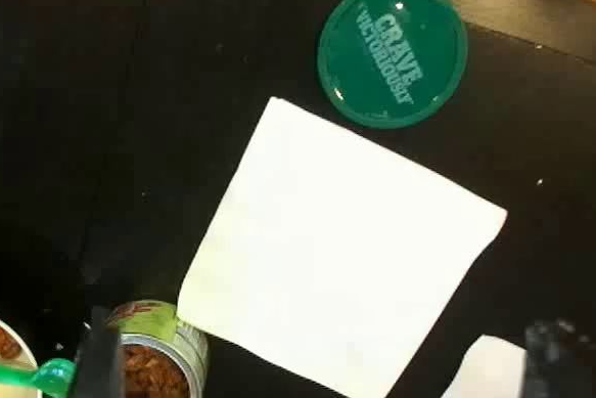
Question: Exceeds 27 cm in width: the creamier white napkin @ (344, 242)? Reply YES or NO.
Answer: NO

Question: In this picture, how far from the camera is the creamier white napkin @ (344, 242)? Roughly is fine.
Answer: Somewhere near 50 cm.

